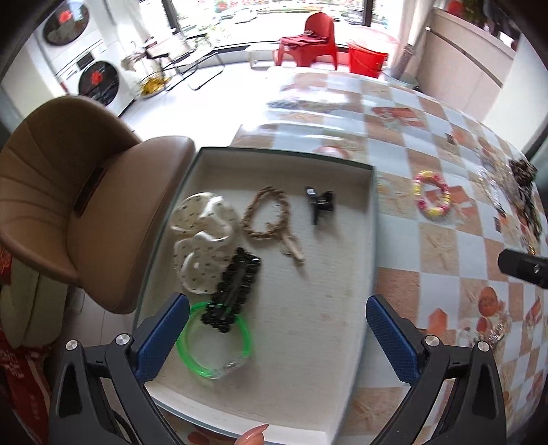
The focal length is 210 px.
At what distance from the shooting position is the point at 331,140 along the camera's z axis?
27.2cm

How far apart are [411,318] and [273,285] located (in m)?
0.15

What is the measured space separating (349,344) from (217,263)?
0.477ft

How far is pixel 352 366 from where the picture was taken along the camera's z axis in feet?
0.51

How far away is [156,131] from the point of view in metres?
1.21

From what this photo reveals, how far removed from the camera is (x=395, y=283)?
0.633 ft

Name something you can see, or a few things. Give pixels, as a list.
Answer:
- window (274, 13)
- brown chair (85, 205)
- red chair (320, 27)

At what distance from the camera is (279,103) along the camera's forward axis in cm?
31.3

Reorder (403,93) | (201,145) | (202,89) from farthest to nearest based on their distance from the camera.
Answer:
(202,89) > (201,145) > (403,93)

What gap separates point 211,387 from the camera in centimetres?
16.5

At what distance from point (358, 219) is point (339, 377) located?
16.6 centimetres

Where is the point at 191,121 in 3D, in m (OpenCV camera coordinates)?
(-0.570, -0.756, 1.196)

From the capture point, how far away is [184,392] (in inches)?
6.40

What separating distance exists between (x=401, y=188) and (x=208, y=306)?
0.26 metres

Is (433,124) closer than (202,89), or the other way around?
(433,124)

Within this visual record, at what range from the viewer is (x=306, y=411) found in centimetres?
15.0

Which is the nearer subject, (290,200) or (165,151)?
(290,200)

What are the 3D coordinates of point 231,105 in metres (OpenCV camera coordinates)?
(-0.307, -0.871, 1.220)
